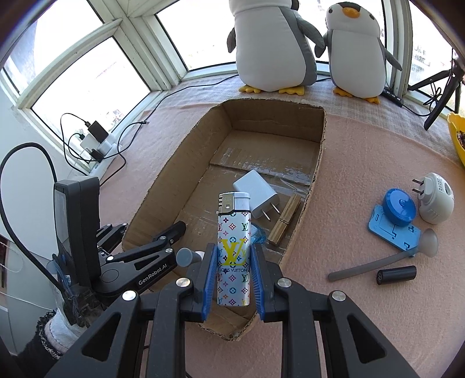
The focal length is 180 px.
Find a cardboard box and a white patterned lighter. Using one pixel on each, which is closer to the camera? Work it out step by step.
Cardboard box: pixel (276, 138), depth ≈ 25.3 cm
White patterned lighter: pixel (233, 286), depth ≈ 11.1 cm
Comparison: 11.1 < 25.3
Closer to the camera: white patterned lighter
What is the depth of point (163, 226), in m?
0.23
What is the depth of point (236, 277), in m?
0.11
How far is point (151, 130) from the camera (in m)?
0.41
